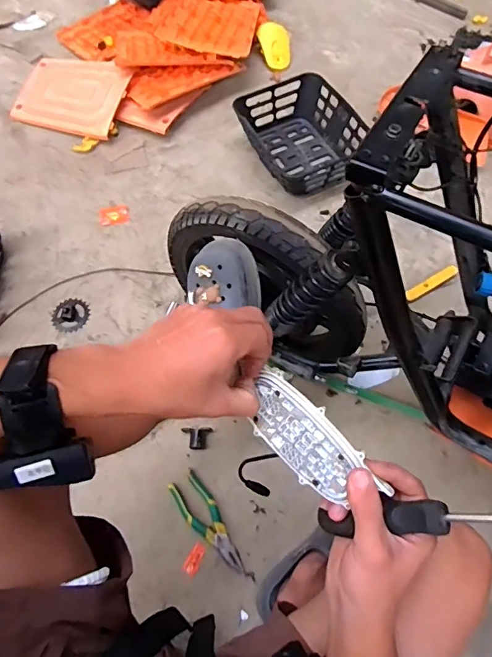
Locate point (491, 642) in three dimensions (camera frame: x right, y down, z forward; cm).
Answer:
(40.9, 52.4, 75.4)

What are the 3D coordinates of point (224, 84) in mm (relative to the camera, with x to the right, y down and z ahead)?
(-64, -726, 1346)

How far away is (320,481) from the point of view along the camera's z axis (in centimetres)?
35.6

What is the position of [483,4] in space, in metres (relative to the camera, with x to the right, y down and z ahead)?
(0.847, -1.156, 1.614)

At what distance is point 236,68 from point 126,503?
46.46 inches

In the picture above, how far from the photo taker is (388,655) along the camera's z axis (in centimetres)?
34.1

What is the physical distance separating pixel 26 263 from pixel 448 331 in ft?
3.151

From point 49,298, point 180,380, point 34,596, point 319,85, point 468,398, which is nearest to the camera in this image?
point 180,380

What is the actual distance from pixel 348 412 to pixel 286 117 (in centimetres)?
84.9

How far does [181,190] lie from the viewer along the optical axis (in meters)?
1.195

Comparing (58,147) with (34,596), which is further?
(58,147)

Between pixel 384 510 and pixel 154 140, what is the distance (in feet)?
3.945

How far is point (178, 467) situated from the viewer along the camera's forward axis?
88.4cm

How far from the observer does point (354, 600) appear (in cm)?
33.7

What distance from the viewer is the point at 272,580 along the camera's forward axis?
78.3cm

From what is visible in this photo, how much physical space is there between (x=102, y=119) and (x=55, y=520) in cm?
118.3

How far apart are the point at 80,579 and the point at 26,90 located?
4.682 ft

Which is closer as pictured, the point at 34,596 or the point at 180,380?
the point at 180,380

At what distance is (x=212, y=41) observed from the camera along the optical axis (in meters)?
1.318

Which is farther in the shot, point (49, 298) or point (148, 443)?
point (49, 298)

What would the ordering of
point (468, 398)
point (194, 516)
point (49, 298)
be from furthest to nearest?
point (49, 298), point (194, 516), point (468, 398)

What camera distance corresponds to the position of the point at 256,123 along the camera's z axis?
1.277 m

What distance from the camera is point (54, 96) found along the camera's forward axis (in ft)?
4.319
